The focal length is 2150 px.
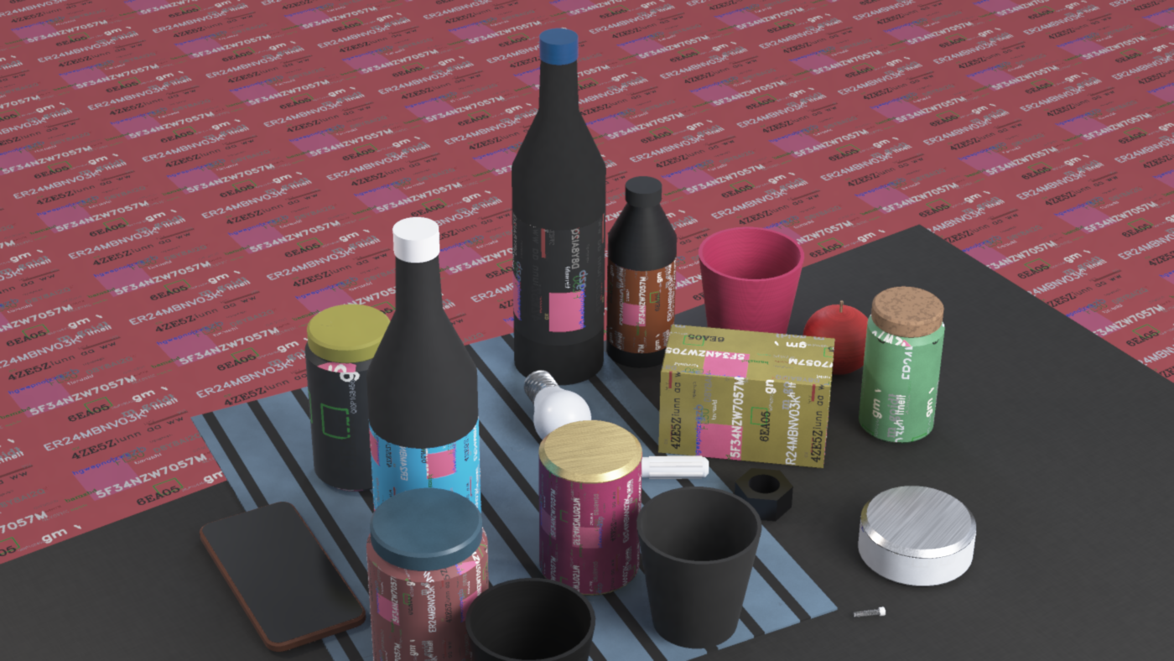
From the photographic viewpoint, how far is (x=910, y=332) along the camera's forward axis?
5.469ft

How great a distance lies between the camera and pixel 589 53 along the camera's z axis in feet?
14.474

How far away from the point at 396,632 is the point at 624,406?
390 millimetres

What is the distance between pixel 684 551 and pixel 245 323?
6.892 ft

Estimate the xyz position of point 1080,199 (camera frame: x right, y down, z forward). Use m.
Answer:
(0.899, -0.239, 3.914)

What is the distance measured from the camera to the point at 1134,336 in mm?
3529

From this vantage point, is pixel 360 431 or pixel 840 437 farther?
pixel 840 437

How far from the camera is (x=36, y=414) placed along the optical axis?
3.322 metres

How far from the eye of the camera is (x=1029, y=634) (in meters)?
1.536

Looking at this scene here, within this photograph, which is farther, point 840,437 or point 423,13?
point 423,13

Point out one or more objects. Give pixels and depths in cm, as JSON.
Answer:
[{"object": "bulb", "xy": [553, 403], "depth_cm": 169.5}, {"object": "box", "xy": [745, 395], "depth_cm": 167.1}]

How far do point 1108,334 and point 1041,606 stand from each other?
2.052 m

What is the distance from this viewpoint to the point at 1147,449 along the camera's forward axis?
172.5cm

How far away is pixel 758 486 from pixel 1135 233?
2.326 metres

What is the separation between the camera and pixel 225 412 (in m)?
1.757

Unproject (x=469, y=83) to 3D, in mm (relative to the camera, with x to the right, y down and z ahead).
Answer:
(-235, -493, 4292)

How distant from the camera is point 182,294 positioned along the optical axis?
3.620 meters

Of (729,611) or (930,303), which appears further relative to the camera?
(930,303)
